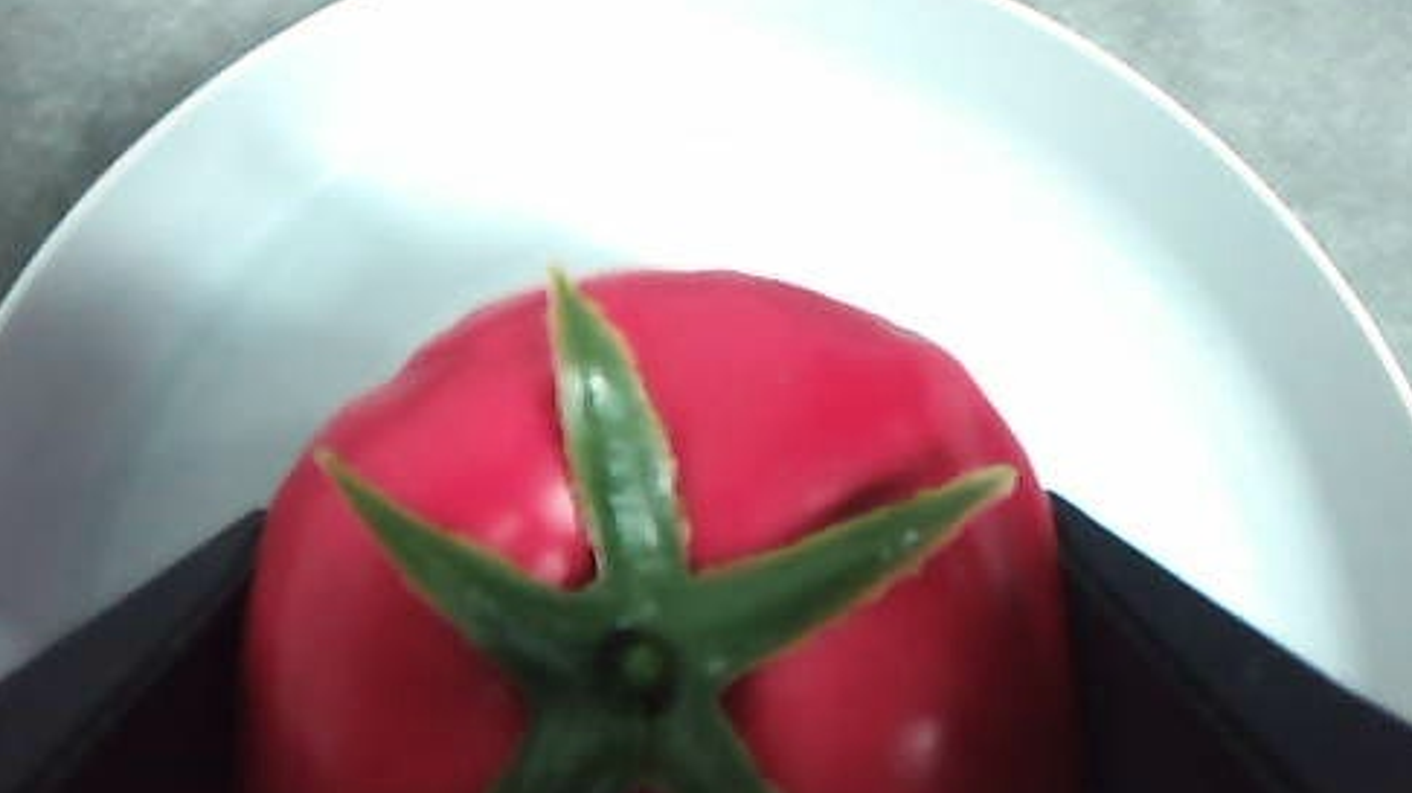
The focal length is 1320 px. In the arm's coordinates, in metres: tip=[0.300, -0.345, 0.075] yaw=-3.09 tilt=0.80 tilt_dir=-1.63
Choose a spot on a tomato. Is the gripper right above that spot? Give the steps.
Tomato: at (658, 689)
Spot straight below the gripper: (671, 539)
Error right in the picture ≈ -0.003 m
Error up in the picture ≈ -0.015 m
Picture right, in the arm's axes = (cos(yaw), sin(yaw)) = (cos(-3.09), sin(-3.09)) = (-0.999, -0.052)
Picture up, in the arm's axes = (-sin(yaw), cos(yaw)) = (0.052, -0.999)
Move = error right · picture right + error up · picture up = -0.003 · (-0.999, -0.052) + (-0.015) · (0.052, -0.999) = (0.002, 0.015) m
Goal = tip + move = (0.300, -0.345) + (0.002, 0.015) = (0.302, -0.330) m
Length of the move = √(0.002² + 0.015²) = 0.015 m
Lined up (within 0.02 m)? 0.015 < 0.02, so yes
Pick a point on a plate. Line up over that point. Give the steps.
Plate: at (873, 108)
Spot straight below the gripper: (671, 539)
Error right in the picture ≈ 0.036 m
Error up in the picture ≈ 0.070 m
Picture right, in the arm's axes = (cos(yaw), sin(yaw)) = (cos(-3.09), sin(-3.09)) = (-0.999, -0.052)
Picture up, in the arm's axes = (-sin(yaw), cos(yaw)) = (0.052, -0.999)
Move = error right · picture right + error up · picture up = 0.036 · (-0.999, -0.052) + 0.070 · (0.052, -0.999) = (-0.032, -0.072) m
Goal = tip + move = (0.300, -0.345) + (-0.032, -0.072) = (0.268, -0.417) m
Length of the move = √((-0.032)² + (-0.072)²) = 0.079 m
Lined up to begin with (within 0.02 m)? 0.079 ≥ 0.02, so no
